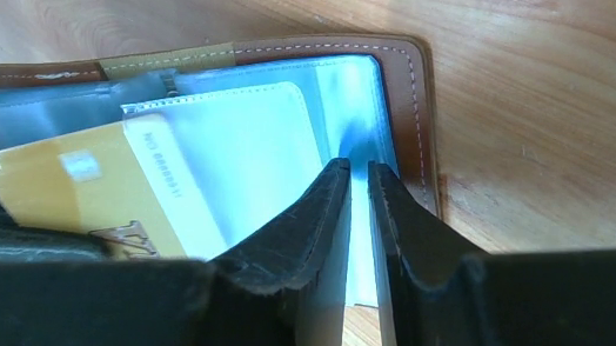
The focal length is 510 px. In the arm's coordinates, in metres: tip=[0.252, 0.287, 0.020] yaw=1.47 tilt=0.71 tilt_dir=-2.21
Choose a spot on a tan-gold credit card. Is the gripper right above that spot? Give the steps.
Tan-gold credit card: pixel (100, 183)
Going straight down, the gripper lands at: (369, 154)
Error right in the image ~ -0.054 m
Error up in the image ~ 0.001 m
Image right, in the arm's axes = (cos(yaw), sin(yaw)) = (cos(1.47), sin(1.47)) = (0.101, 0.995)
Image up, in the arm's axes = (-sin(yaw), cos(yaw)) = (-0.995, 0.101)
Move = error right * image right + error up * image up = -0.054 * (0.101, 0.995) + 0.001 * (-0.995, 0.101) = (-0.006, -0.054) m
Goal = tip + move = (0.252, 0.287) + (-0.006, -0.054) = (0.246, 0.233) m
Distance to move = sqrt((-0.006)**2 + (-0.054)**2) = 0.054 m
Lined up (within 0.02 m)? 0.054 >= 0.02, so no
